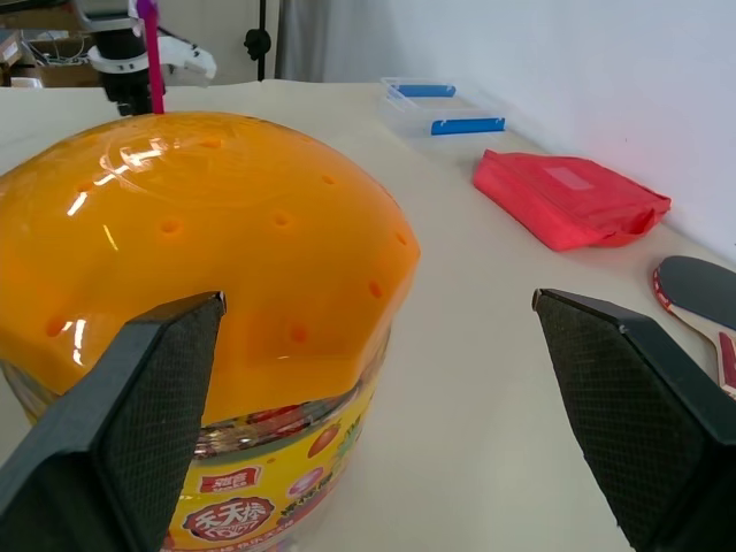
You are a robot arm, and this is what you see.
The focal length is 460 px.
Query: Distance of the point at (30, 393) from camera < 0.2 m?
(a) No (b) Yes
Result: (b)
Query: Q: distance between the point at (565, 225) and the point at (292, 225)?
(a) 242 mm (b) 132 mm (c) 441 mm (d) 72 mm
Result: (c)
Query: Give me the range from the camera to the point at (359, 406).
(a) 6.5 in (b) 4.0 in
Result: (a)
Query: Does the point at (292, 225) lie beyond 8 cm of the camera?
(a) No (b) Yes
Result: (b)
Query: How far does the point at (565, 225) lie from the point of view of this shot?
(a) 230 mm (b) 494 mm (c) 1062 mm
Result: (b)
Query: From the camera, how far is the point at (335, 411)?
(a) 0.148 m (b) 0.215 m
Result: (a)
